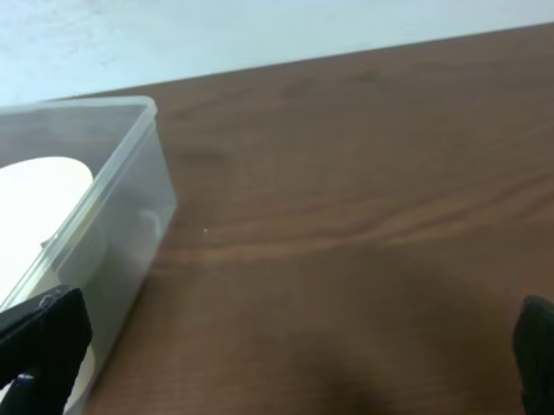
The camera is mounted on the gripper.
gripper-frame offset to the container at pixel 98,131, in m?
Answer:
Shift 0.153 m left, 0.048 m down and 0.249 m forward.
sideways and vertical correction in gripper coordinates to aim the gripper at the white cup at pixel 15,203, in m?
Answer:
To line the gripper up with the white cup at pixel 15,203 in its own frame, it should move 0.214 m left and 0.096 m down.
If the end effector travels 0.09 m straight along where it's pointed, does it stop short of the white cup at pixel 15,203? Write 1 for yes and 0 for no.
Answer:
1
